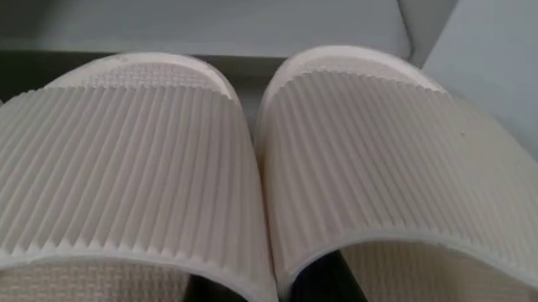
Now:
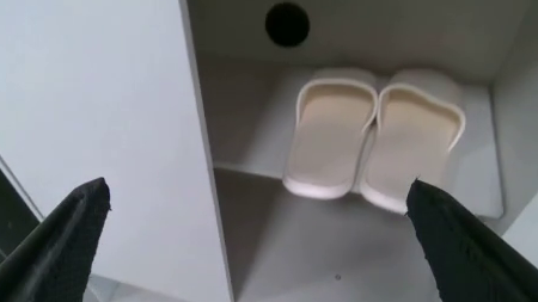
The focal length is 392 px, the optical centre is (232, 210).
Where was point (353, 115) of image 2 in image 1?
out of view
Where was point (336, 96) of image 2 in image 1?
out of view
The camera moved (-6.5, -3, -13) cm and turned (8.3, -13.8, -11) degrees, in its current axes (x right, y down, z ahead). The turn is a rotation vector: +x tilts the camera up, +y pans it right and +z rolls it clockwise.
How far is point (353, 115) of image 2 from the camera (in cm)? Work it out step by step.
In image 1: out of view, so can't triangulate
Depth by eye ≈ 43.2 cm
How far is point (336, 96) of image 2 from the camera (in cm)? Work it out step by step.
In image 1: out of view, so can't triangulate
Depth by eye ≈ 43.8 cm
